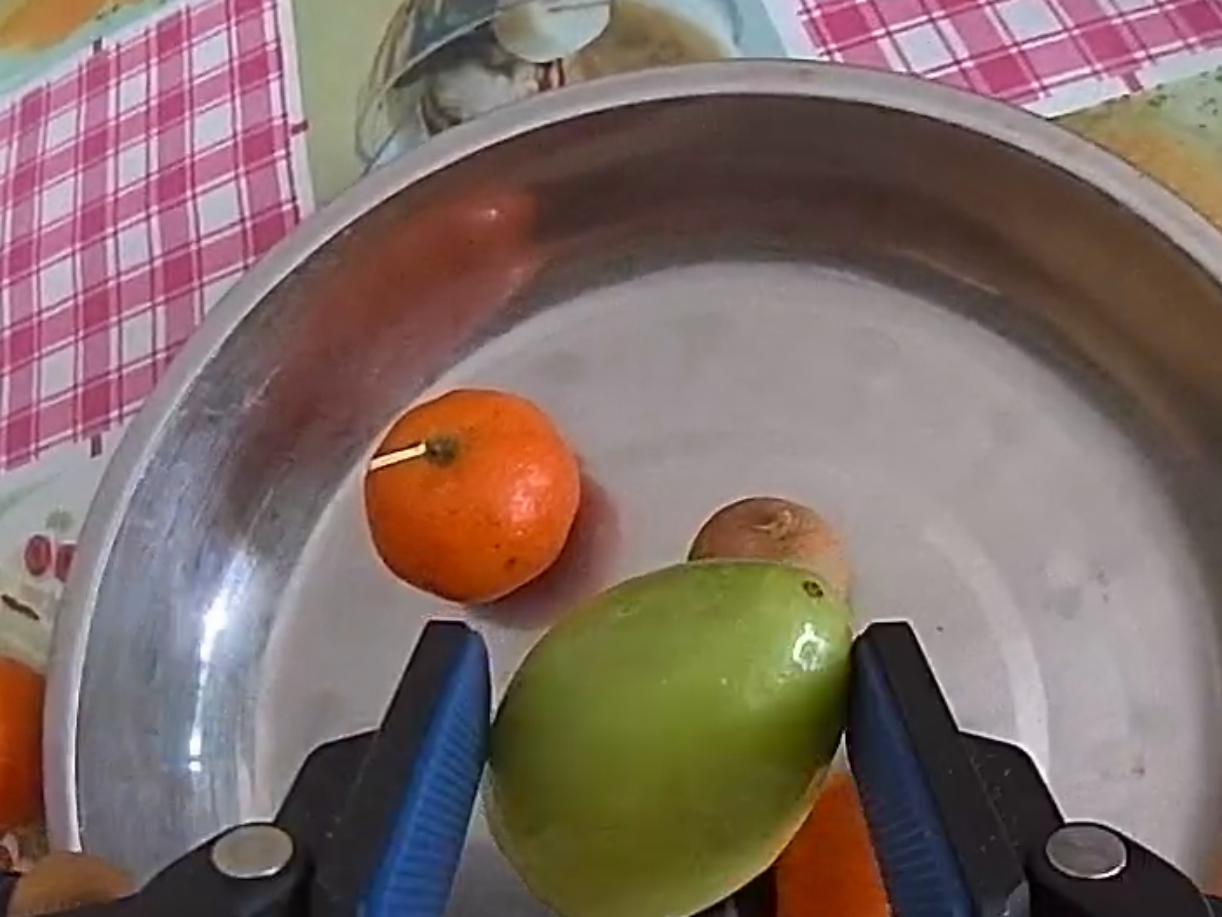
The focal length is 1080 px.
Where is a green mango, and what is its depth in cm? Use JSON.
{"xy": [668, 731], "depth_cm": 11.4}
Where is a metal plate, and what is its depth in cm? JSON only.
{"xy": [900, 305], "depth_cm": 19.7}
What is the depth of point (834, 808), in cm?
14.6
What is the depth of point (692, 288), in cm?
20.7
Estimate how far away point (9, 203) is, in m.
0.266
